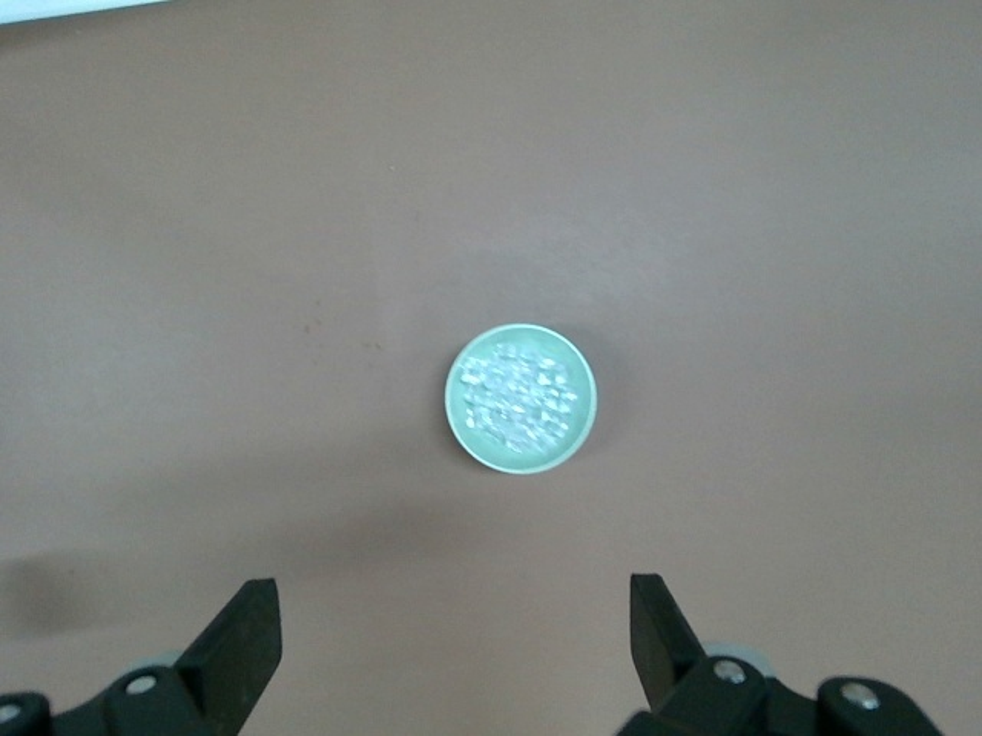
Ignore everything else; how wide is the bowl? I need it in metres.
0.137 m.
